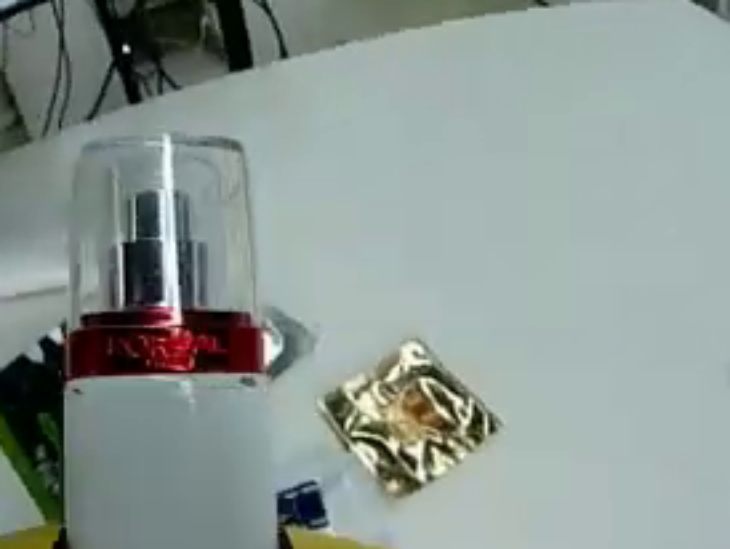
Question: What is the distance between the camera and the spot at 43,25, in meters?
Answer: ~1.40 m

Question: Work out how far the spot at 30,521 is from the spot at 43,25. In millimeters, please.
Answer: ~1688 mm

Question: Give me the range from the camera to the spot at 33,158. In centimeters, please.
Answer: ~42 cm

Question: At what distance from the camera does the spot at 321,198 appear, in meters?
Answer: ~0.37 m

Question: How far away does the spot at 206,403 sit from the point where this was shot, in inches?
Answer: ~4 in

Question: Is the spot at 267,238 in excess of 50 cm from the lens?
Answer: no

